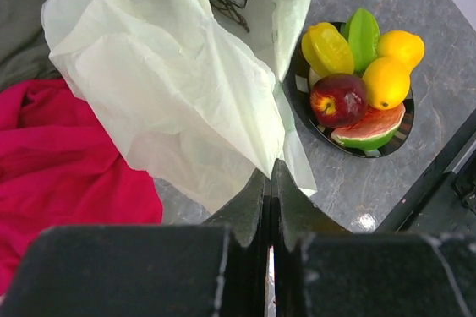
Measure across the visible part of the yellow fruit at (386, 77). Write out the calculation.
True size ≈ 7.5 cm
Endpoints: (382, 57), (392, 108)
Apparent size = sqrt((392 - 382)^2 + (108 - 57)^2) = 52 px
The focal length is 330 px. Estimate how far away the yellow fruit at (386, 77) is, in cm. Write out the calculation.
Depth = focal length * true size / apparent size = 330 * 7.5 / 52 = 47.6 cm
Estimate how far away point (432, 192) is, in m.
0.541
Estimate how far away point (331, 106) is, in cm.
42.0
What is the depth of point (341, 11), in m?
0.582
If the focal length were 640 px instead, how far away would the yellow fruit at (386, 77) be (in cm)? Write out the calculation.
Depth = focal length * true size / apparent size = 640 * 7.5 / 52 = 92.3 cm
